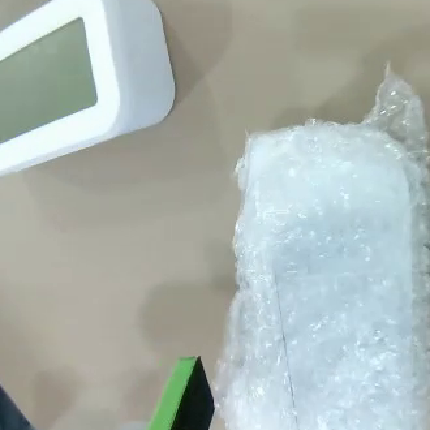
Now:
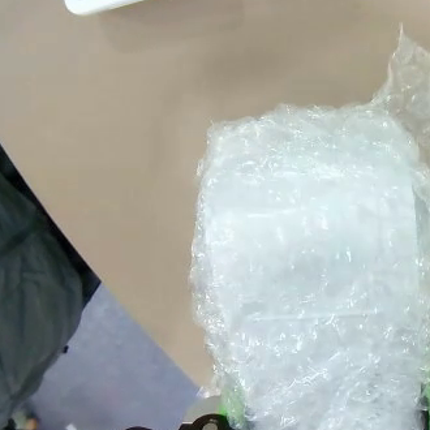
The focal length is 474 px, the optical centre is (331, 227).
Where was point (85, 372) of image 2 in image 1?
out of view
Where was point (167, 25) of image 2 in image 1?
[117, 189]
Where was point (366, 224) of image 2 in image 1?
moved
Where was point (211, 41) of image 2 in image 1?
[186, 219]
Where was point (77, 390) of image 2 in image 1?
out of view
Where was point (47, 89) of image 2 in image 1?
out of view
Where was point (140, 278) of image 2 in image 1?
out of view
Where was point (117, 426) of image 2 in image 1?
out of view
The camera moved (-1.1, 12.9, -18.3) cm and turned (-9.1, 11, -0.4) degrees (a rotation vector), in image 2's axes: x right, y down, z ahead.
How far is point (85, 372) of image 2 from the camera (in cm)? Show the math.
In image 1: out of view, so can't triangulate
Depth ≈ 194.5 cm
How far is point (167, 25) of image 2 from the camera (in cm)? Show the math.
In image 1: (117, 189)
Lens distortion: too large to triangulate
Depth ≈ 39.6 cm
